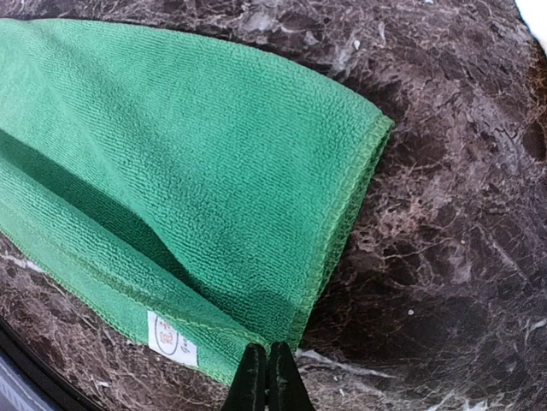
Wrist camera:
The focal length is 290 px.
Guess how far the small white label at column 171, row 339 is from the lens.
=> 4.7 inches.
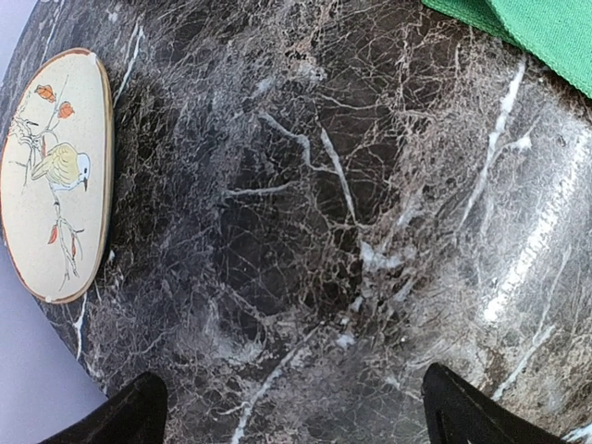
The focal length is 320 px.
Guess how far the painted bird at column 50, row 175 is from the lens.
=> 8.1 inches.
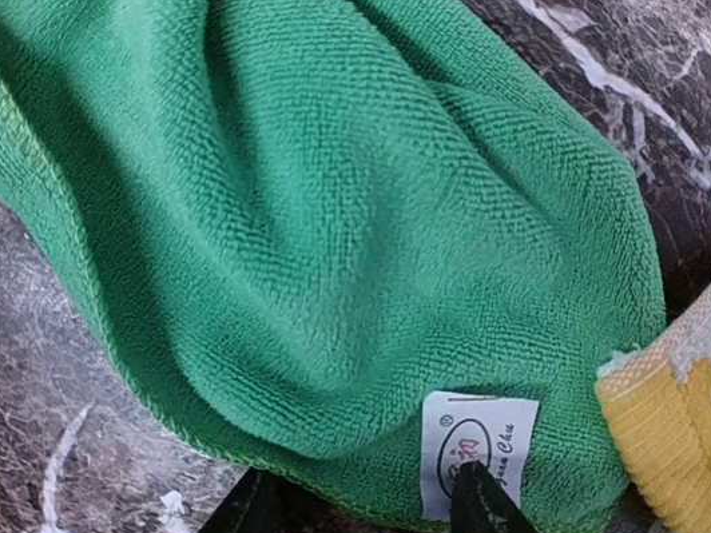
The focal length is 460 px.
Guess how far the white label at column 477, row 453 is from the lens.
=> 3.7 inches.
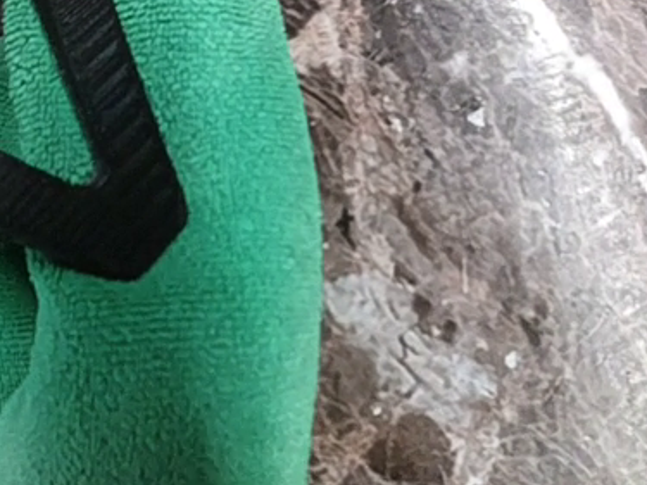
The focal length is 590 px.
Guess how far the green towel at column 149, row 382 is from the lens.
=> 3.2 inches.
